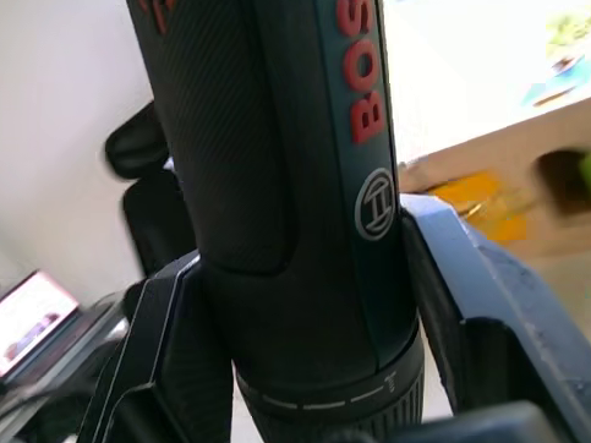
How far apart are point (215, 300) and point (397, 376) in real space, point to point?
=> 3.4 cm
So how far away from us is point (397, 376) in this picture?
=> 8.3 cm
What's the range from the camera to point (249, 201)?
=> 6.4 cm
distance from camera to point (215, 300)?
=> 7.9 cm
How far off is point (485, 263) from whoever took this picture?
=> 6.6 cm
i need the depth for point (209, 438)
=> 7.3 cm
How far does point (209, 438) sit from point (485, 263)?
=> 4.8 cm
